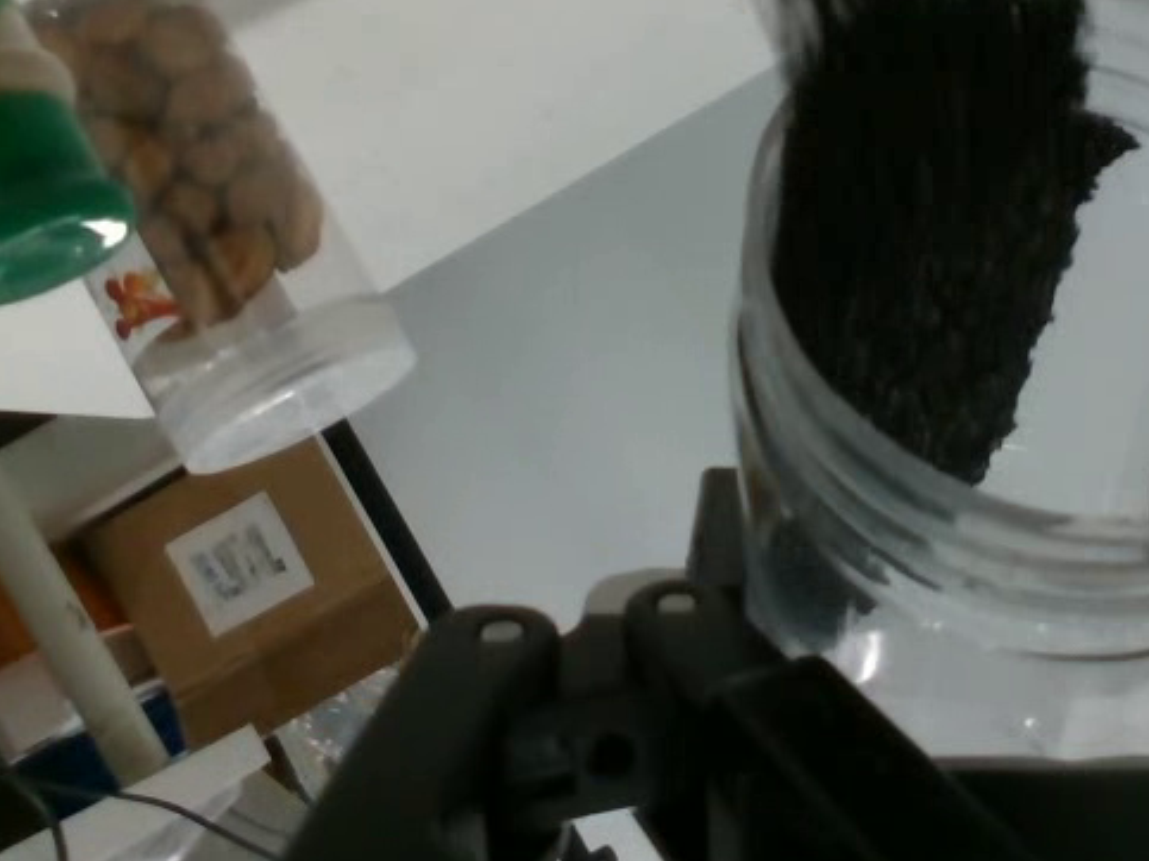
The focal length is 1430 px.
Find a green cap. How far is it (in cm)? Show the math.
Location: (58, 215)
Opposite edges: (58, 98), (58, 284)
Apparent size = 284 - 98 = 186 px
Real size ≈ 3.3 cm
Depth = focal length × real size / apparent size = 1430 × 3.3 / 186 = 25.4 cm
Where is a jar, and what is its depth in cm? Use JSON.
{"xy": [253, 327], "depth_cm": 35.9}
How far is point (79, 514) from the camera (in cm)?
124.5
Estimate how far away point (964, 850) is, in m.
0.096
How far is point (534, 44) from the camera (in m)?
0.571
